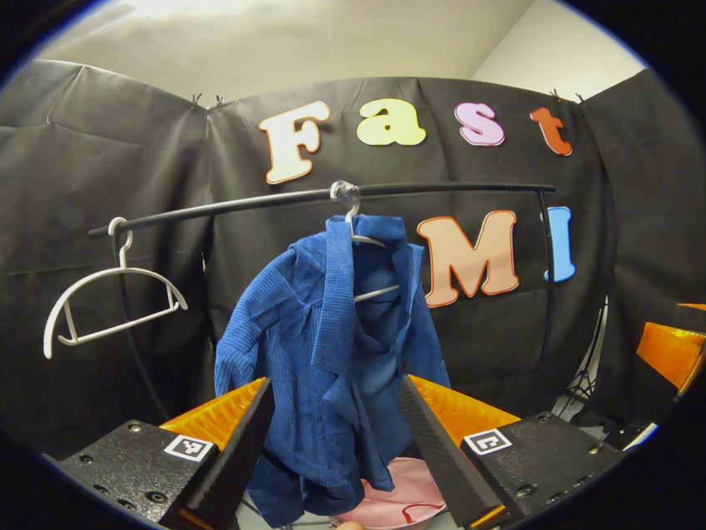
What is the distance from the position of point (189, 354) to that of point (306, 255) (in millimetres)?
694

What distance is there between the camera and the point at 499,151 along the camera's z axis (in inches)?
28.77

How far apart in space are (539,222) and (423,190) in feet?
2.014

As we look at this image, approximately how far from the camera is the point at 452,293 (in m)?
0.759

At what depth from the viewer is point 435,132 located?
2.418 feet

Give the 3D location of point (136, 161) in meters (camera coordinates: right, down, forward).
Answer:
(-0.609, -0.338, 0.506)

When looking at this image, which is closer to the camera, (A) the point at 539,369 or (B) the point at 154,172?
(B) the point at 154,172

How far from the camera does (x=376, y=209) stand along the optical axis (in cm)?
76.8

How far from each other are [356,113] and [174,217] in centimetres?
72.2

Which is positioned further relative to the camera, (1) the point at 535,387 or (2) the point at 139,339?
(1) the point at 535,387

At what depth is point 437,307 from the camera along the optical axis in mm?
763

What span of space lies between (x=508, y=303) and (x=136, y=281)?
1.067 metres

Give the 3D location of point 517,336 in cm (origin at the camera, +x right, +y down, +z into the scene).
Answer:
(55.7, 27.1, 73.6)

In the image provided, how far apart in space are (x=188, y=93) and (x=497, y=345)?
1.625m

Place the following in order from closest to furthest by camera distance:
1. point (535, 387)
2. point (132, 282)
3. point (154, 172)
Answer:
point (132, 282) → point (154, 172) → point (535, 387)

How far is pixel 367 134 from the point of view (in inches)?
29.47

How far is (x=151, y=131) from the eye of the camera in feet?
1.787

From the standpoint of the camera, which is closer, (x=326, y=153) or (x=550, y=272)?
(x=550, y=272)

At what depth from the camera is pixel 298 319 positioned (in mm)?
268

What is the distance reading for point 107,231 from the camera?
0.285 m

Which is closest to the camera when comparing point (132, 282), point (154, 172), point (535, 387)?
point (132, 282)

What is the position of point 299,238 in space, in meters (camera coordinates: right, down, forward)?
(-0.166, -0.092, 0.800)

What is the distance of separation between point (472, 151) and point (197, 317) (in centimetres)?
108.6
